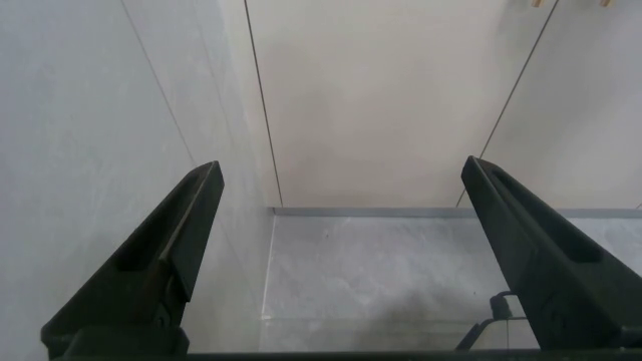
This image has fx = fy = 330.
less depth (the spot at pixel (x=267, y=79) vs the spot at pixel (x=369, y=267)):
the spot at pixel (x=267, y=79)
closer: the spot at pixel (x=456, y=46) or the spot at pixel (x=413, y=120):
the spot at pixel (x=456, y=46)
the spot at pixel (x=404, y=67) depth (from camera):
482 mm
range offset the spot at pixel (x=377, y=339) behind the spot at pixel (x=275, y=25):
174 mm
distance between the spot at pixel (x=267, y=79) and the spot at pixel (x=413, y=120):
251 mm
